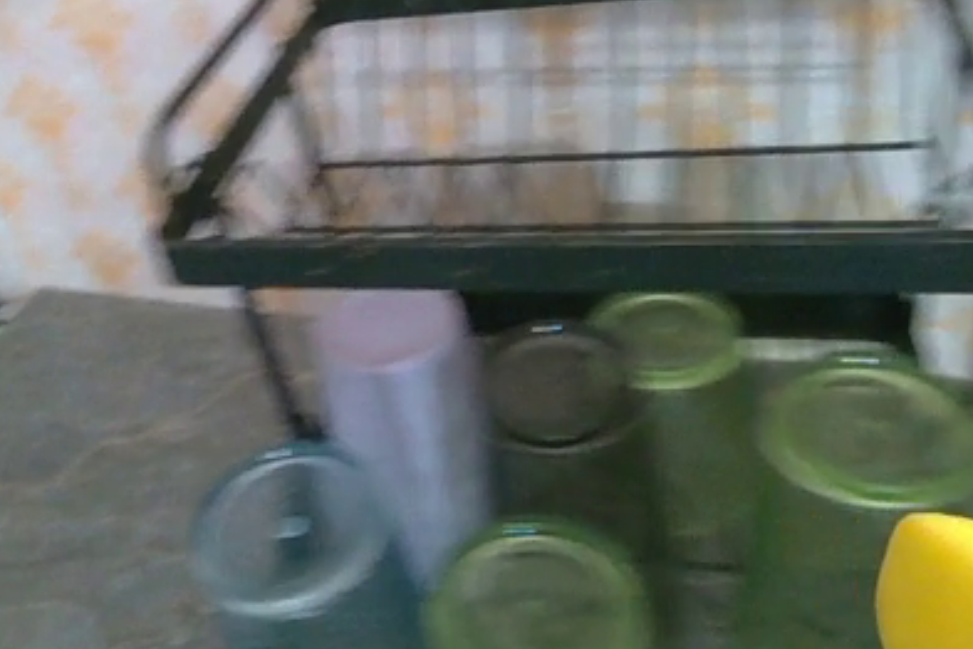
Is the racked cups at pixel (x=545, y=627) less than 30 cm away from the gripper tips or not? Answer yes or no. yes
